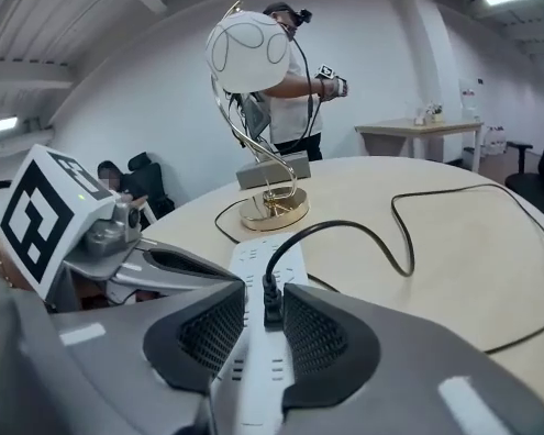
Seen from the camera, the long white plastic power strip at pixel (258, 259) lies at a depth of 0.2 meters.
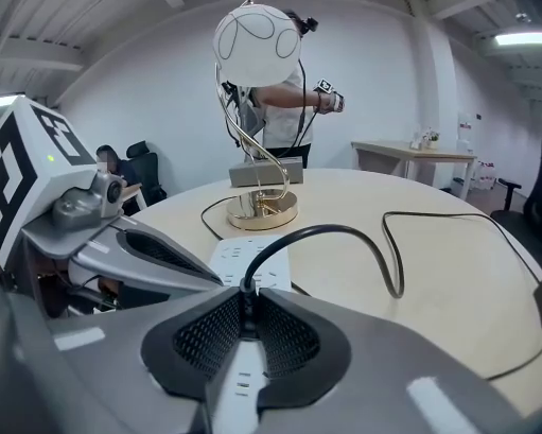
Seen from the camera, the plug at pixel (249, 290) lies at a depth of 0.1 meters.
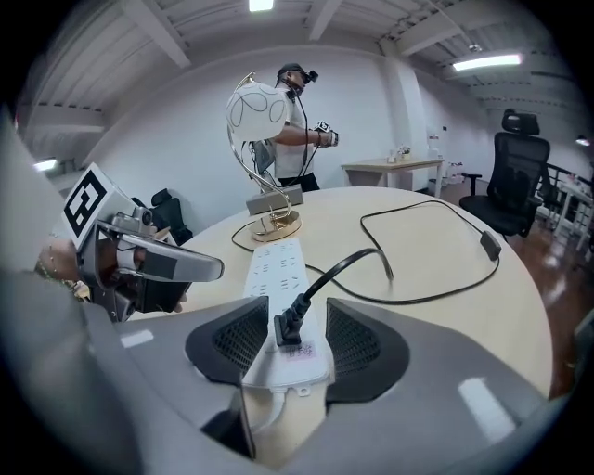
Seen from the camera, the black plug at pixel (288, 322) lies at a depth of 0.1 meters.
